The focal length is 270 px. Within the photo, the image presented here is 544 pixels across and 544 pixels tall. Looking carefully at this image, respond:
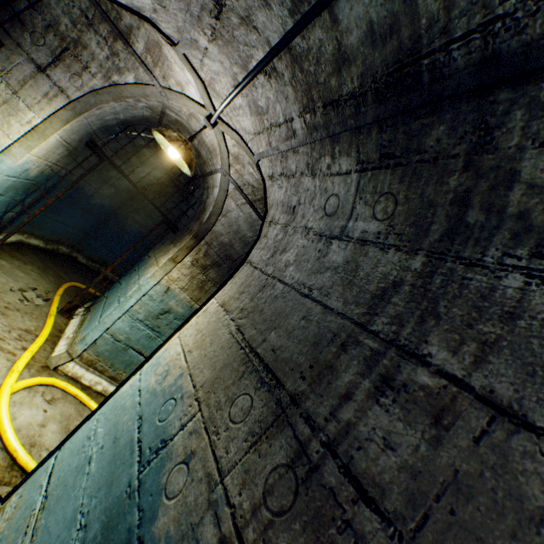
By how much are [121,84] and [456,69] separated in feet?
10.1

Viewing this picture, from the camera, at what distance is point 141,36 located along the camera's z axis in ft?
7.70

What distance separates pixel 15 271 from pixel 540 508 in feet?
18.5

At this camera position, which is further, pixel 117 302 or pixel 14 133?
pixel 117 302

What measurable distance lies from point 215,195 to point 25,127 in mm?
1913

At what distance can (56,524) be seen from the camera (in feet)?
3.94

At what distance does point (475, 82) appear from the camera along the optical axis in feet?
2.54

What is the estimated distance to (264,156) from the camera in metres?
2.06

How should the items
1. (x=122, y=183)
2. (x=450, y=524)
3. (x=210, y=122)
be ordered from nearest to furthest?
(x=450, y=524) < (x=210, y=122) < (x=122, y=183)

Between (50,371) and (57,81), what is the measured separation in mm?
3022

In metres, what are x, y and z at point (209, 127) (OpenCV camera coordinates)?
(-0.58, -1.35, 2.53)

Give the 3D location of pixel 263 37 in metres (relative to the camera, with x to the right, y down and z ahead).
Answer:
(-0.04, -1.20, 1.39)

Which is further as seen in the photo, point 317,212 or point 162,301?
point 162,301

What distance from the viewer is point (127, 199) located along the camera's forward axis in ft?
21.8

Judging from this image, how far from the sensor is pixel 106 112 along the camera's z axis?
10.3 feet

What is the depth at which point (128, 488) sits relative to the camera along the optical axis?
109 cm

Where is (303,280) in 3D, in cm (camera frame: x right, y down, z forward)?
(15, 4, 133)

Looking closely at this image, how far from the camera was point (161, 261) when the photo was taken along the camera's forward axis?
3.74 meters

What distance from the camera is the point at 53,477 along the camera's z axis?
1.48m

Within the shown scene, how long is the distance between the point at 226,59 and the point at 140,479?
229cm

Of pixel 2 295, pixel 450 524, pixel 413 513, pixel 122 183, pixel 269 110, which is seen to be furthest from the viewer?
pixel 122 183

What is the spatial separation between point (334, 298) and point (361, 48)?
3.23 feet

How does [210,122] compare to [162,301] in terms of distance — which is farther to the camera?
[162,301]
